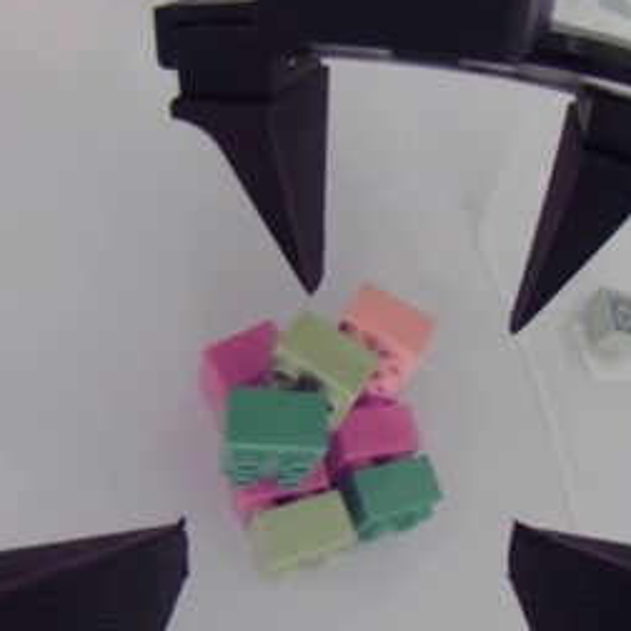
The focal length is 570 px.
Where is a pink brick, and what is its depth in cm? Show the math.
Location: (236, 361)
Edges: (201, 392), (277, 330)
Size in the image = sqrt((277 - 201)^2 + (392 - 330)^2) = 98 px
Actual size ≈ 3.9 cm
Distance from the camera = focal length * actual size / size in the image = 570 * 3.9 / 98 = 22.7 cm
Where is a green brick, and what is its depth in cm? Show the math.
Location: (304, 534)
Edges: (254, 551), (348, 518)
Size in the image = sqrt((348 - 254)^2 + (551 - 518)^2) = 100 px
Actual size ≈ 3.5 cm
Distance from the camera = focal length * actual size / size in the image = 570 * 3.5 / 100 = 19.9 cm
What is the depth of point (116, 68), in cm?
31.8
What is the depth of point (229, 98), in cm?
13.8
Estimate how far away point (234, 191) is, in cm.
29.2
